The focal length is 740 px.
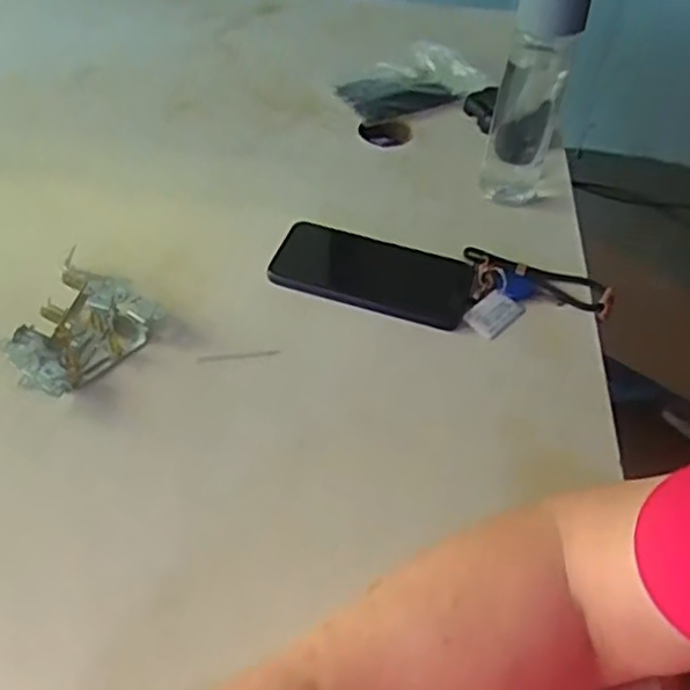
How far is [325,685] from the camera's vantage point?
0.351 metres

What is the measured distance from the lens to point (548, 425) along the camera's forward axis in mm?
544

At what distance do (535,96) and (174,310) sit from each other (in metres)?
0.421

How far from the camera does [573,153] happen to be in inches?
90.44

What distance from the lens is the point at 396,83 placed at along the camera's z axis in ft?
2.811

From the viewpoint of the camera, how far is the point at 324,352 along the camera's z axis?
0.570 metres

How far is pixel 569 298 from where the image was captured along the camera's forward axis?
635mm

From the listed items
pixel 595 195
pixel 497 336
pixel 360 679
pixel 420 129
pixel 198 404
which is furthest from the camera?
pixel 595 195

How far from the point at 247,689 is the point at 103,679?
104mm

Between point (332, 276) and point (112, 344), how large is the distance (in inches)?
8.98

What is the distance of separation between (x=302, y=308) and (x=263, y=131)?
327 millimetres

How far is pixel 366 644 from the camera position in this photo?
1.197ft

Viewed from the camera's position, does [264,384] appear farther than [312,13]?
No

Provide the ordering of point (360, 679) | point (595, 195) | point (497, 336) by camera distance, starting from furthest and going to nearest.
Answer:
1. point (595, 195)
2. point (497, 336)
3. point (360, 679)

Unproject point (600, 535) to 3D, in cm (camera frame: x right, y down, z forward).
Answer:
(13.0, 9.7, 37.5)

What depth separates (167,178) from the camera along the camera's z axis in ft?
2.334

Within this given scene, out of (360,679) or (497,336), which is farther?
(497,336)

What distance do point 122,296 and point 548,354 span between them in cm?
34.0

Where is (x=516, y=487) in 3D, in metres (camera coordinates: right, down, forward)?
(0.119, 0.099, 0.511)

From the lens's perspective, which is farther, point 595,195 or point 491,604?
point 595,195

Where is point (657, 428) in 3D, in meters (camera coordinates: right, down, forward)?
(0.431, 0.116, 1.022)

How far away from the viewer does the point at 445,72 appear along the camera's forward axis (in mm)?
875

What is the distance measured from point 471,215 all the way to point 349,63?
0.254 meters
